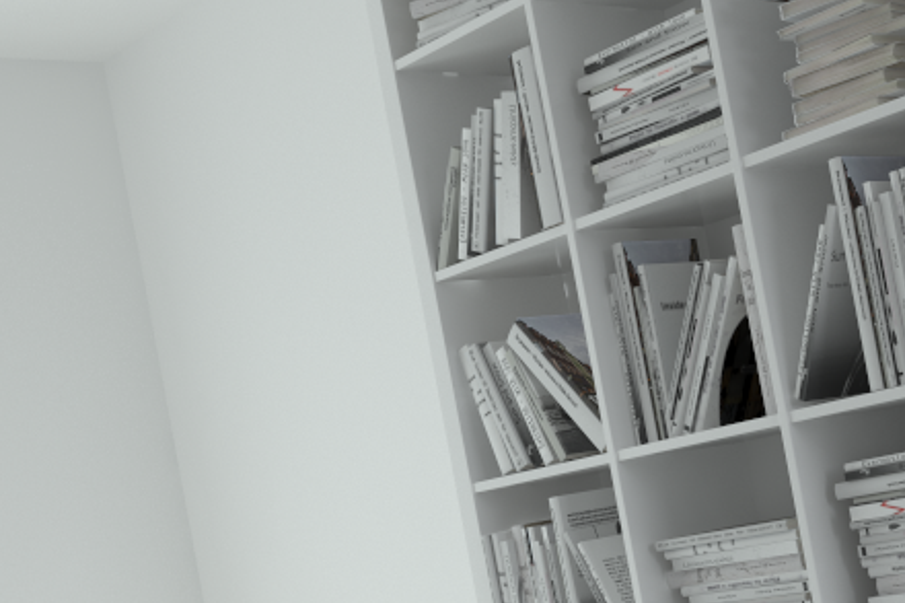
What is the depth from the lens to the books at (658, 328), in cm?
299.4
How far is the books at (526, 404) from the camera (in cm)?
316.5
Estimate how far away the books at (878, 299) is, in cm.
258.0
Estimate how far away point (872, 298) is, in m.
2.590
